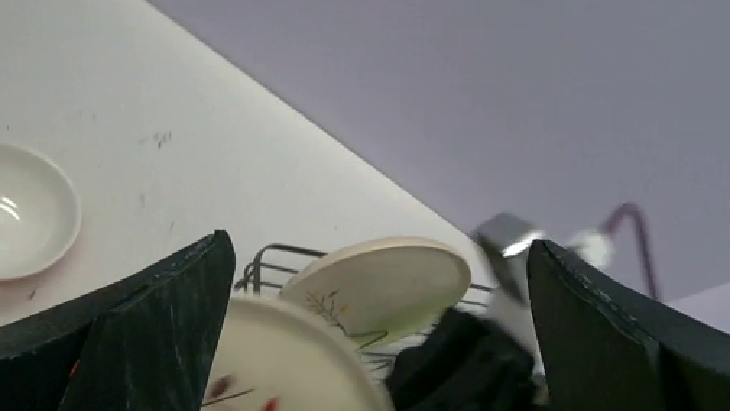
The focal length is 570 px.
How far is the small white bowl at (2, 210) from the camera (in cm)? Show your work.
Real size: about 10.9 cm
Opposite edges: (10, 145), (10, 280)
Size in the image = 280 - 145 = 135 px
Distance = focal length * real size / size in the image = 570 * 10.9 / 135 = 46.0 cm
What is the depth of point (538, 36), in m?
0.670
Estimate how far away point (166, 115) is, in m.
0.646
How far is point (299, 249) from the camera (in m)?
0.691
